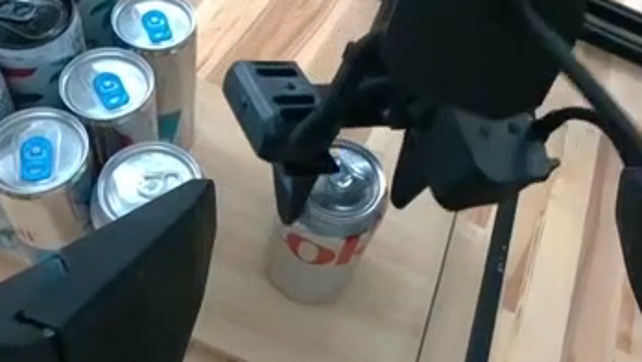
Q: Would the silver canned beverage seen at (37, 165) be in the half of this photo touching the neighbouring image if the neighbour went on the left? Return JSON.
A: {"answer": "yes"}
Q: If a caption for this image read 'the silver canned beverage seen at (37, 165) is on the right, the silver can seen at (148, 168) is on the left', would the caption contain an error? Return JSON.
A: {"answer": "yes"}
